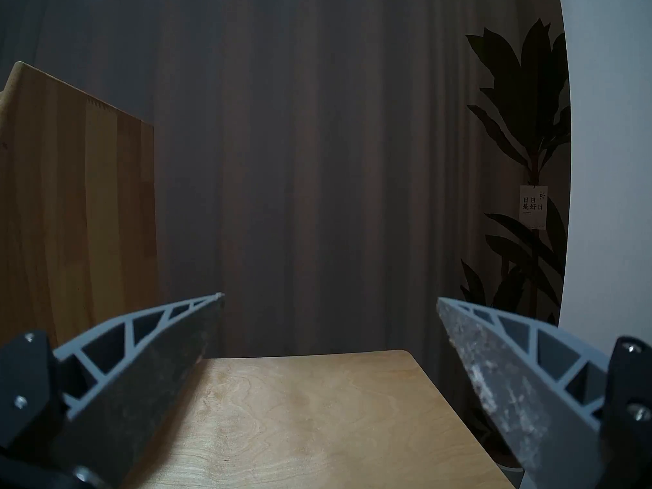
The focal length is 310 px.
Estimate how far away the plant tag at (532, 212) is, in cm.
88.1
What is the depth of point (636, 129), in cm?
33.3
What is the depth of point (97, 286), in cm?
33.2
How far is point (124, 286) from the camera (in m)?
0.39
